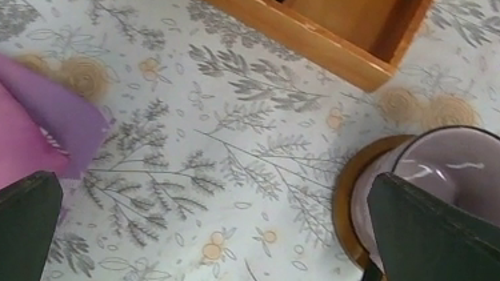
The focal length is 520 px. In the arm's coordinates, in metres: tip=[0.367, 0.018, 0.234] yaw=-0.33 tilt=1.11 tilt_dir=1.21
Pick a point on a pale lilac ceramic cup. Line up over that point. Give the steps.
Pale lilac ceramic cup: at (464, 165)
Where the gripper would land: (198, 218)
Offset right in the image ≈ 0.173 m
Offset up in the image ≈ 0.032 m
Image right, in the arm's axes = (cos(yaw), sin(yaw)) = (cos(-0.33), sin(-0.33)) = (0.946, -0.324)
Image up, in the arm's axes = (-sin(yaw), cos(yaw)) = (0.324, 0.946)
Move = offset right × image right + offset up × image up = 0.173 × (0.946, -0.324) + 0.032 × (0.324, 0.946) = (0.174, -0.026) m
New position = tip + move = (0.367, 0.018) + (0.174, -0.026) = (0.541, -0.008) m
Length of the move = √(0.174² + (-0.026)²) = 0.176 m
Lined up before the move (within 0.02 m)? 0.176 ≥ 0.02, so no
